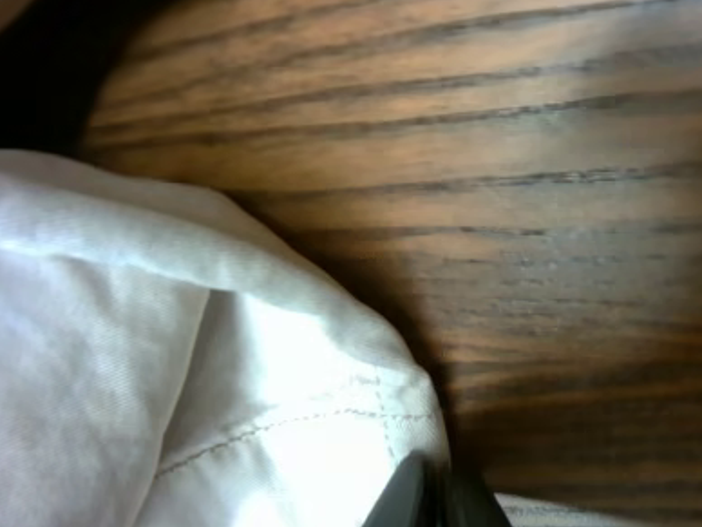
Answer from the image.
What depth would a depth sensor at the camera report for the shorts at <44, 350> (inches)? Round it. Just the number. 4
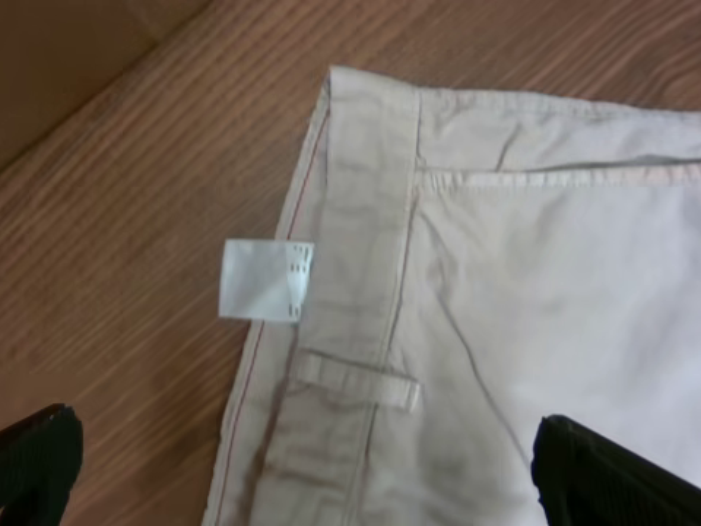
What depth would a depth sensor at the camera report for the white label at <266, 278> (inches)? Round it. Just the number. 9
